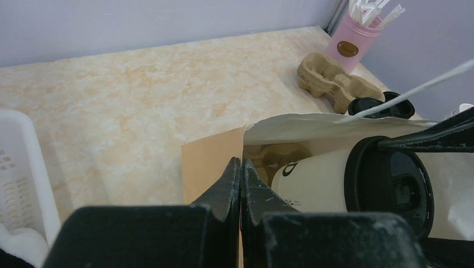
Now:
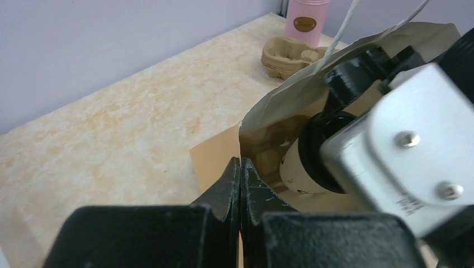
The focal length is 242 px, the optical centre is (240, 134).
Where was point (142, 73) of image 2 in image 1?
[184, 46]
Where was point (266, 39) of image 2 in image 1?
[306, 51]
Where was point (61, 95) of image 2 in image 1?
[109, 42]
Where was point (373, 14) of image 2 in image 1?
[412, 60]
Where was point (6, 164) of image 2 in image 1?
[47, 90]
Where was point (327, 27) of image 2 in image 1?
[366, 58]
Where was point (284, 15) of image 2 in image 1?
[329, 33]
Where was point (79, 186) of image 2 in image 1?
[105, 130]
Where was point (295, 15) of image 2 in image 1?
[342, 38]
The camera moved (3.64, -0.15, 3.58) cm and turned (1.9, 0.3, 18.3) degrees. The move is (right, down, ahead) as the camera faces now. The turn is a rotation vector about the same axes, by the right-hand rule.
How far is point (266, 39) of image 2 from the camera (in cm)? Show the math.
In image 1: (306, 51)
Lens distortion: small
With the camera's turn undone = (306, 51) rotated by (-1.9, -0.3, -18.3) degrees = (276, 44)
Shift in x = 276 − 266 = 10 px
Pixels from centre = 276 − 240 = 36 px
Depth = (focal length × move right − pixels from centre × move ahead) ÷ shift = (242 × 3.64 − 36 × 3.58) ÷ 10 = (880.88 − 128.88) ÷ 10 = 752 ÷ 10 = 75.2 cm
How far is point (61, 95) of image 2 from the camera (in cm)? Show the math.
In image 1: (109, 42)
Lens distortion: small
With the camera's turn undone = (109, 42) rotated by (-1.9, -0.3, -18.3) degrees = (88, 96)
Shift in x = 88 − 61 = 27 px
Pixels from centre = 88 − 240 = -152 px
Depth = (focal length × move right − pixels from centre × move ahead) ÷ shift = (242 × 3.64 − (-152) × 3.58) ÷ 27 = (880.88 − (-544.16)) ÷ 27 = 1425.04 ÷ 27 = 52.8 cm
